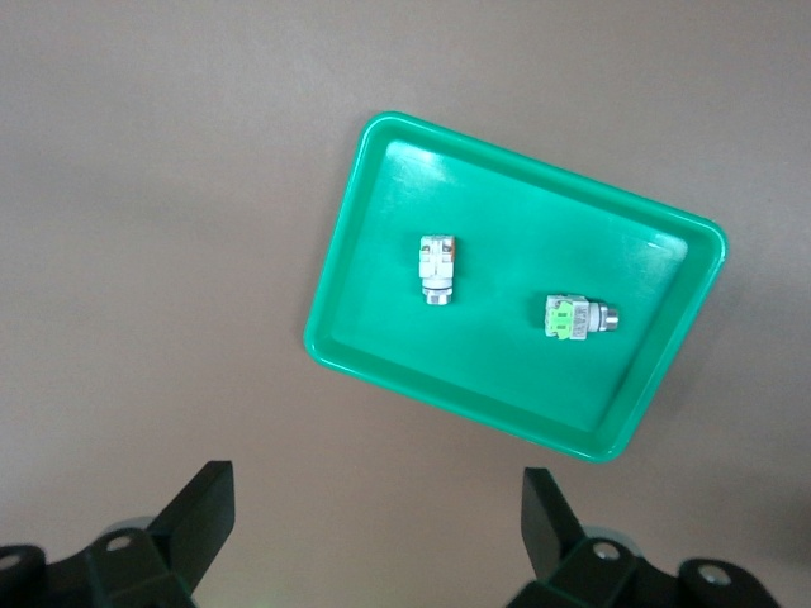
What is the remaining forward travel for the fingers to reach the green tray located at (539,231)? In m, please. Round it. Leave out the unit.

0.31

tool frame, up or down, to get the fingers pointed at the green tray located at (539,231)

up

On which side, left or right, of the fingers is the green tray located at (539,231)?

right

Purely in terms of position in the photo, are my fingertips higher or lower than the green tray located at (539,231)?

lower

